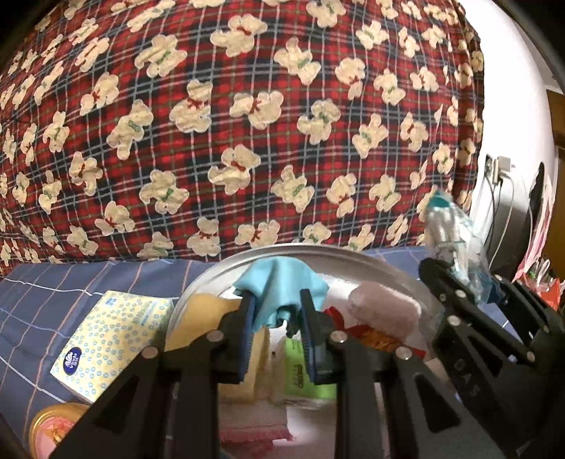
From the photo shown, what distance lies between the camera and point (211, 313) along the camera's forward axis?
12.9cm

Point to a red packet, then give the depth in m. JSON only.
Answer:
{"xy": [371, 335], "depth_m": 0.168}

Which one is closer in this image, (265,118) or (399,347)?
(399,347)

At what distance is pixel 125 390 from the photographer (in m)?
0.045

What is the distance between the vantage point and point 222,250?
366 mm

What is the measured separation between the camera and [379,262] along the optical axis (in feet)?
0.849

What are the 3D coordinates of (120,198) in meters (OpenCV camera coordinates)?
(-0.239, -0.067, 0.266)

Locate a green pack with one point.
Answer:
(300, 371)

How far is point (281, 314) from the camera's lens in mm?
112

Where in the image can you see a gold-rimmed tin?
(53, 427)

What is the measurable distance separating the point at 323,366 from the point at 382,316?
0.122 m

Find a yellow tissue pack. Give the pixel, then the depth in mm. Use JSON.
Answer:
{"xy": [113, 339], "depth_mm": 131}

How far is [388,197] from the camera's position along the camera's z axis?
1.250ft

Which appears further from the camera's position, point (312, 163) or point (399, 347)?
point (312, 163)

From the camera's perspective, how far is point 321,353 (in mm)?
73

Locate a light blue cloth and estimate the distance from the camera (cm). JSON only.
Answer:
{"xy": [283, 290], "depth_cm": 10.5}

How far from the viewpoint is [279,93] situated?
256 mm

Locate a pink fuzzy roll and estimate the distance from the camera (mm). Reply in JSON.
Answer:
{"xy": [385, 311], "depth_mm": 163}

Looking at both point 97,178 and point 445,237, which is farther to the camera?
point 97,178

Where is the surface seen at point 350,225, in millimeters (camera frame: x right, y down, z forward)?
(142, -31, 397)

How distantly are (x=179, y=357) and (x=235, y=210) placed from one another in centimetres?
28.0

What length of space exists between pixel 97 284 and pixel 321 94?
18.41 inches

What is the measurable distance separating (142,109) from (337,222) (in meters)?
0.374
